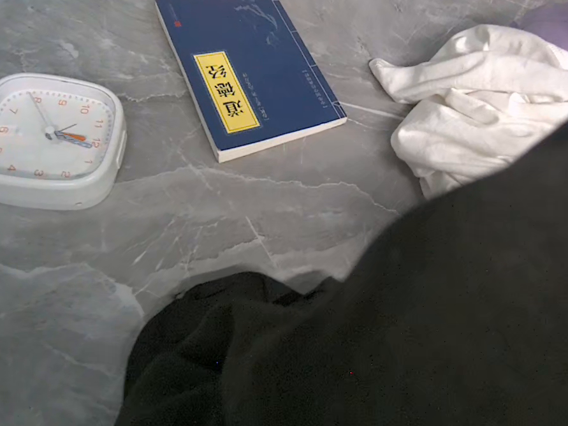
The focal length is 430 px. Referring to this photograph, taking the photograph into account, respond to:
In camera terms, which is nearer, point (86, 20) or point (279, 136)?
point (279, 136)

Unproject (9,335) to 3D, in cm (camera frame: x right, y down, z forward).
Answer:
(-17.2, 7.1, 32.3)

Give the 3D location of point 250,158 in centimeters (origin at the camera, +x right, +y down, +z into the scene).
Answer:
(-2.8, -4.7, 39.3)

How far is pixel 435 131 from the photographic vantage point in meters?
0.36

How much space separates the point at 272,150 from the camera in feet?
1.30

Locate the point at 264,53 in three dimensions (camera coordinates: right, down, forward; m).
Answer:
(-0.018, -0.153, 0.432)

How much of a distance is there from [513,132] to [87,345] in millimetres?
341

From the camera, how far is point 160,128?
0.40 m

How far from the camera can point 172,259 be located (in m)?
0.35

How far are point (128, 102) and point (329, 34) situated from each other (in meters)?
0.22

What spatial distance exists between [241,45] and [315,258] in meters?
0.22

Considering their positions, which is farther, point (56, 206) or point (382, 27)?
point (382, 27)

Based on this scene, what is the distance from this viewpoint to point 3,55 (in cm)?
41.9

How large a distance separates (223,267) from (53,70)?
9.26 inches

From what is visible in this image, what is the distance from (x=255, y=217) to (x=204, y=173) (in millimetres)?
58

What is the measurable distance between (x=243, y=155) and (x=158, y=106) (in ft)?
0.30

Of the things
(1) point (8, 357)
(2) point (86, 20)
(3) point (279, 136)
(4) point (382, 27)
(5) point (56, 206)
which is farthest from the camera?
(4) point (382, 27)

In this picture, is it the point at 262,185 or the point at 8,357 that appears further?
the point at 262,185

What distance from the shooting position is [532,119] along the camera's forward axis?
31.3 cm

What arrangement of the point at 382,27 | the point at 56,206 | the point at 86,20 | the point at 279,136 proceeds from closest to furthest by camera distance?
the point at 56,206, the point at 279,136, the point at 86,20, the point at 382,27

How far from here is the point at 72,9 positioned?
44.9cm

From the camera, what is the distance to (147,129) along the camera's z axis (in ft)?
1.30

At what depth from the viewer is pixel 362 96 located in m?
0.43
